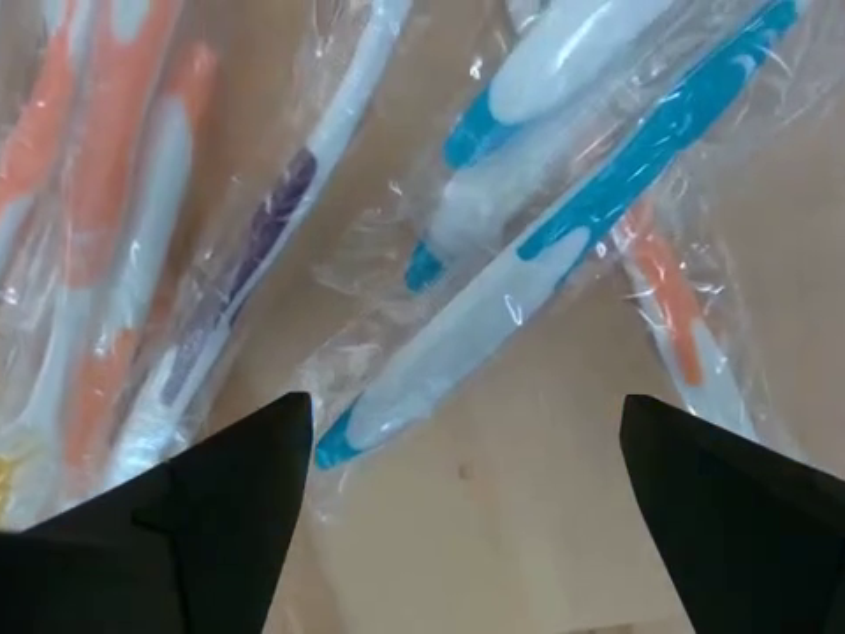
So how far away from us is the blue-handled wrapped brush at [557, 265] in this picture? I need it in inches. Format: JSON
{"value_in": 4.1}
What's the lateral misalignment of the blue-handled wrapped brush at [557, 265] relative to the jaws? I need it in inches. Format: JSON Count right as positive.
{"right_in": 0.6}
